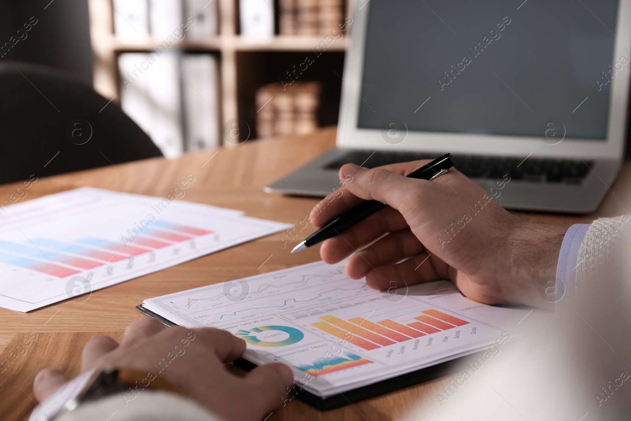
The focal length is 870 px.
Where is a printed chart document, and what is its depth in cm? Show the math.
Location: (341, 324)
Edge pixels: (142, 305), (508, 331)
Size in pixels = sqrt((508 - 142)**2 + (331 - 305)**2) = 367 px
Physical size ~ 26.1 cm
Depth = focal length * physical size / size in pixels = 870 * 26.1 / 367 = 61.9 cm
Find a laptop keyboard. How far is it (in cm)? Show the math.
Location: (481, 166)
Edge pixels: (330, 162), (587, 171)
Size in pixels = sqrt((587 - 330)**2 + (171 - 162)**2) = 257 px
Physical size ~ 28.8 cm
Depth = focal length * physical size / size in pixels = 870 * 28.8 / 257 = 97.5 cm
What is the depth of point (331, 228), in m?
0.714
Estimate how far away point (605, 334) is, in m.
0.504
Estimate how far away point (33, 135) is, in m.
1.199
